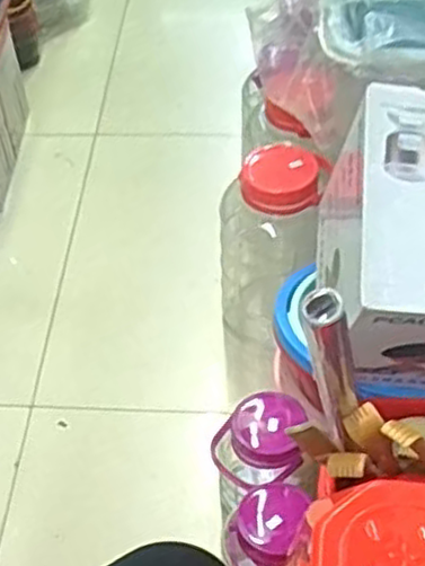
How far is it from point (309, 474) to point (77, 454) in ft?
1.528

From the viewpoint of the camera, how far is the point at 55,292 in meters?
1.675

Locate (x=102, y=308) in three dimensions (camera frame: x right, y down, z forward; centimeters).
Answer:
(-23.2, 5.6, 164.1)

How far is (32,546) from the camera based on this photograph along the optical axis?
1.242 meters

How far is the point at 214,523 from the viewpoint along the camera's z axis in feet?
4.057

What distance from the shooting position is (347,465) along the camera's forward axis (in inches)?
31.52

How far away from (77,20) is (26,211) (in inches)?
31.14

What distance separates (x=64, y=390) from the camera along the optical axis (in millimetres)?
1469

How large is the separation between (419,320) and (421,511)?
26.4cm

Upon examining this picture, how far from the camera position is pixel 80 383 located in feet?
4.841

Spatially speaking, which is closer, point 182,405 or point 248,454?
point 248,454

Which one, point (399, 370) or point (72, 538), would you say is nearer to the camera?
point (399, 370)

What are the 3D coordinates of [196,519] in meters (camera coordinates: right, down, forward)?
(-0.026, 0.392, 1.247)

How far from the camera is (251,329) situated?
149.6 centimetres

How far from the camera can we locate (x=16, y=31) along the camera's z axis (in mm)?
2119

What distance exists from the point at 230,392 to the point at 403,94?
681mm

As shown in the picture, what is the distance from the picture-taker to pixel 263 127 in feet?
5.028

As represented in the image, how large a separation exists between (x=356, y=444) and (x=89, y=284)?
0.958 m

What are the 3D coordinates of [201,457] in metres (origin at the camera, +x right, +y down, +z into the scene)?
(-0.019, 0.304, 1.331)

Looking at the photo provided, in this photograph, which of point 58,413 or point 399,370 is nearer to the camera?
point 399,370

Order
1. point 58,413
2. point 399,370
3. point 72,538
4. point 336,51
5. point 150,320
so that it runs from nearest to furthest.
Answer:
1. point 399,370
2. point 336,51
3. point 72,538
4. point 58,413
5. point 150,320

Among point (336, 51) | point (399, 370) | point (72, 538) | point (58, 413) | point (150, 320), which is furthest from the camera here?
point (150, 320)

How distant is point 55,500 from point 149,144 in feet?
3.282
